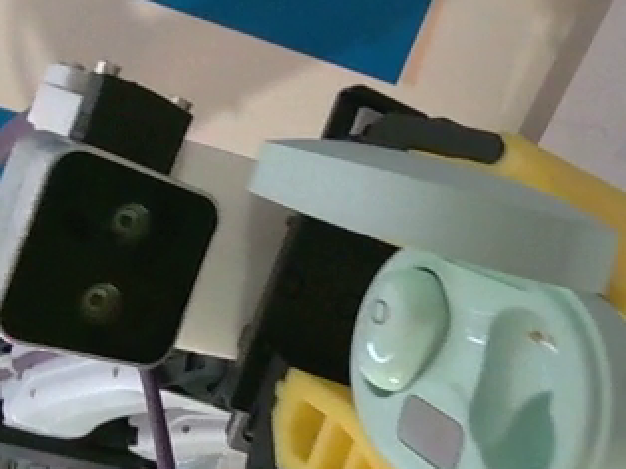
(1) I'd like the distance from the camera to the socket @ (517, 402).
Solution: about 10.8cm
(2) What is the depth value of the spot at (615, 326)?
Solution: about 10.4cm
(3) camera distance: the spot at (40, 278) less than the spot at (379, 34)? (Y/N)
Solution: Y
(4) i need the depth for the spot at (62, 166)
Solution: about 15.4cm
